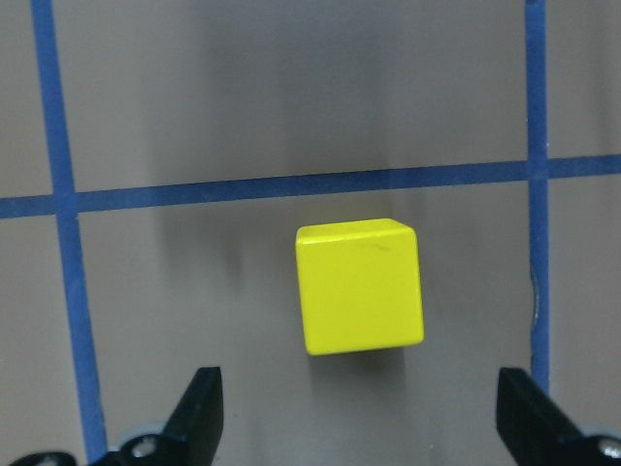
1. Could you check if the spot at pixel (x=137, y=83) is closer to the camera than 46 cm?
Yes.
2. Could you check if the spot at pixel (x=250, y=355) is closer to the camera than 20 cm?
No.
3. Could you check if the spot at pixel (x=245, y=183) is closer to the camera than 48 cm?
Yes.
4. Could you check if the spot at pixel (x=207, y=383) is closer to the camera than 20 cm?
Yes.
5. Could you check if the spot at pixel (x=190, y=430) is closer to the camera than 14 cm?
Yes.
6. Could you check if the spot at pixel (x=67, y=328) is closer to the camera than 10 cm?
No.
